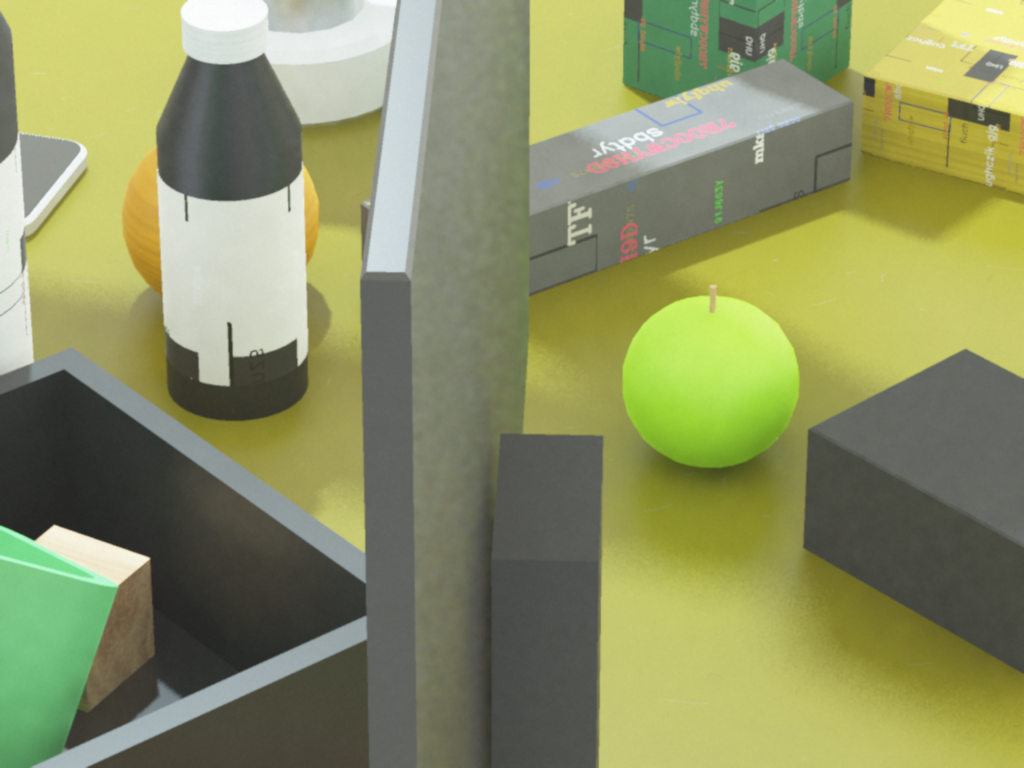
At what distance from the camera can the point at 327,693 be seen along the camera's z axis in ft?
4.53

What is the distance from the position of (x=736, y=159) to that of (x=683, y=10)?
0.327 feet

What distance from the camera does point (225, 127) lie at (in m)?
1.58

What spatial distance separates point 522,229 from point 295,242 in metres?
0.32

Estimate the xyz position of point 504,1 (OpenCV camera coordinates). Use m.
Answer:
(-0.002, -0.094, 1.109)

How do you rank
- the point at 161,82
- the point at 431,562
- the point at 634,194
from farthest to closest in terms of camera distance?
the point at 161,82 → the point at 634,194 → the point at 431,562

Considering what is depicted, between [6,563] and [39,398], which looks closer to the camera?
[6,563]

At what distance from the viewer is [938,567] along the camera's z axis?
4.957 ft

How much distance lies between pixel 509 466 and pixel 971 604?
0.45 meters

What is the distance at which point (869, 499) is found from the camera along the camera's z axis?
152.5 centimetres

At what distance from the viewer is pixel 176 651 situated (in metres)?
1.50

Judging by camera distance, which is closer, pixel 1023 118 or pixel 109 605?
pixel 109 605

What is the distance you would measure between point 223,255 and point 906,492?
0.862ft

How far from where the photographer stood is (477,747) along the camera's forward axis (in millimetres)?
1028

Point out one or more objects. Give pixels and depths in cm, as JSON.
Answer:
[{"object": "bottle", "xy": [232, 222], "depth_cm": 159.0}]

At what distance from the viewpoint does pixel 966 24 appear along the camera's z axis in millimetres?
1824

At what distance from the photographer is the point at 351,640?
138.0 cm

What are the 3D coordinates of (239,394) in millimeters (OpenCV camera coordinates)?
(-98, 4, 1628)
